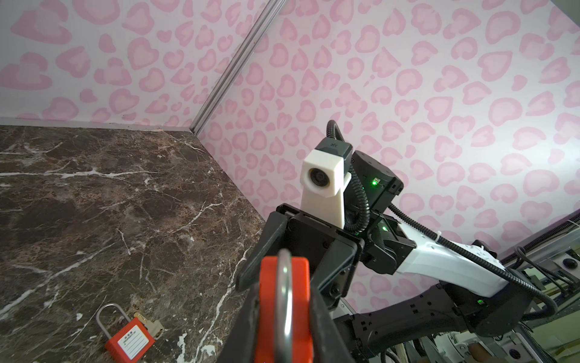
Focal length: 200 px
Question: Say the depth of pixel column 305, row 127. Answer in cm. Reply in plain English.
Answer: 72 cm or so.

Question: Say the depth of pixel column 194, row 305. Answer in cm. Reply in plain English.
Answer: 39 cm or so.

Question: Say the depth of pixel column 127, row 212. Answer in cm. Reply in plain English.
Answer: 41 cm or so.

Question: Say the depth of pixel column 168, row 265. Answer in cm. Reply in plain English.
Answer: 40 cm or so.

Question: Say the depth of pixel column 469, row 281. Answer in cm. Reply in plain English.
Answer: 30 cm or so.

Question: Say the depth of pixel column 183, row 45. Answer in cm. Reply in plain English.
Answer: 55 cm or so.

